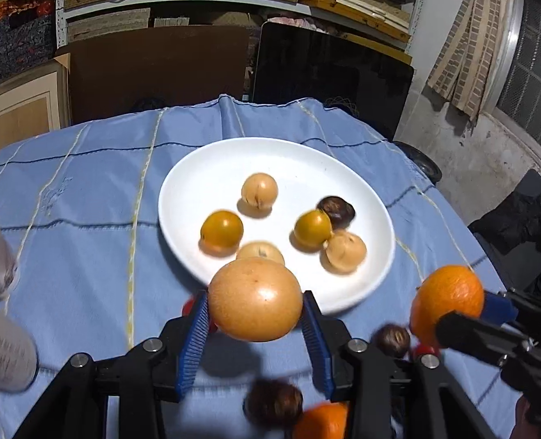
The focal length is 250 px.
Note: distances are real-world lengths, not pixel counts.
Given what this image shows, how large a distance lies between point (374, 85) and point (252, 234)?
1378 millimetres

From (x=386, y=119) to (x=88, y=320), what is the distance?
1.688 m

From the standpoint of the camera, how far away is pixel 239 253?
0.199m

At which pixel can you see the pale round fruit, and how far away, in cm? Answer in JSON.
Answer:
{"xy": [256, 299], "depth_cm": 10.0}

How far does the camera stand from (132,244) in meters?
0.226

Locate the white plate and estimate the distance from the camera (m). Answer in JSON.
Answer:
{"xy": [217, 158], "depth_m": 0.312}

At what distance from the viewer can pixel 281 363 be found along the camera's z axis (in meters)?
0.178

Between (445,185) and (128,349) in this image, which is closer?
(128,349)

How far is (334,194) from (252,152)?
0.414 feet

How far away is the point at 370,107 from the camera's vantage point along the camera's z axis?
130.2 centimetres

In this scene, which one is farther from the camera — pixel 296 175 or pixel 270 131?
pixel 270 131

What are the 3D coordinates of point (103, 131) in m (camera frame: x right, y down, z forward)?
(-0.294, -0.164, 0.361)

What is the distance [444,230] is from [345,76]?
3.626ft

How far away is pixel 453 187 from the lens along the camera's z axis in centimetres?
124.8

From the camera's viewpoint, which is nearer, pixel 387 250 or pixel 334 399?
pixel 334 399

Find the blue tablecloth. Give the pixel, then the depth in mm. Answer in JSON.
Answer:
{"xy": [94, 220], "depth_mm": 235}

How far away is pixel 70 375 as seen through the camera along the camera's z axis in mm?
48

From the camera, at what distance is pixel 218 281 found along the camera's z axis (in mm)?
108

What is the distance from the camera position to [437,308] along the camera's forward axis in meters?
0.097

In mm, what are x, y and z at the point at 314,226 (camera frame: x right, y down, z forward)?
(42, 6, 240)
